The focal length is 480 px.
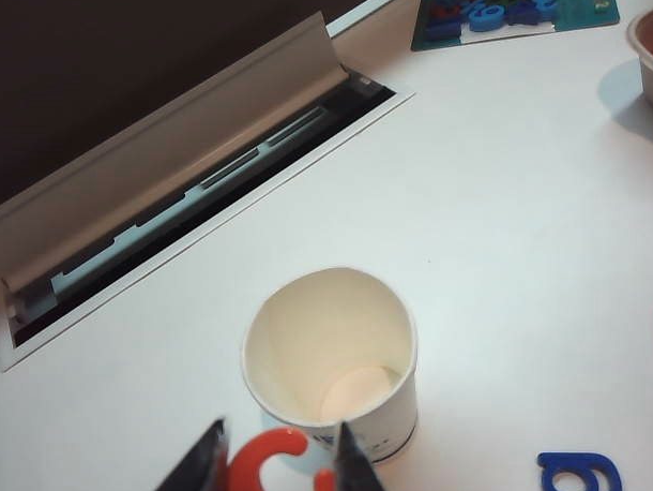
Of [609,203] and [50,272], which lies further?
[50,272]

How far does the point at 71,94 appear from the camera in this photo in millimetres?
413

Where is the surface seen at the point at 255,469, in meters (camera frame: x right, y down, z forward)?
(-0.015, 0.047, 0.103)

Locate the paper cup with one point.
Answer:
(331,358)

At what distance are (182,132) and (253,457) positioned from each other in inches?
15.28

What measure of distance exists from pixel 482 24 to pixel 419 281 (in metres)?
0.285

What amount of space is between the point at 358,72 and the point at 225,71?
12.9 cm

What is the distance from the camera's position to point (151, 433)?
29.1cm

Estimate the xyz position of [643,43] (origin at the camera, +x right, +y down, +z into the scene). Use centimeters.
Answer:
(22.0, -14.0, 33.5)

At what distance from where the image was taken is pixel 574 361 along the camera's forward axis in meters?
0.249

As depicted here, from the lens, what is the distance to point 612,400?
232 mm

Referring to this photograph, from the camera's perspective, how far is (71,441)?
304 mm

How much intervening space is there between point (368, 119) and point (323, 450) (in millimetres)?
279

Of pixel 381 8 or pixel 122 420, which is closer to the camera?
pixel 122 420

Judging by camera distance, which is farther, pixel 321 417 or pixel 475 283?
pixel 475 283

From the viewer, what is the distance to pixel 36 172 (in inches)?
17.09

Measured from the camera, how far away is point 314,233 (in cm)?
35.8

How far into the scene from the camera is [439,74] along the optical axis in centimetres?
43.9
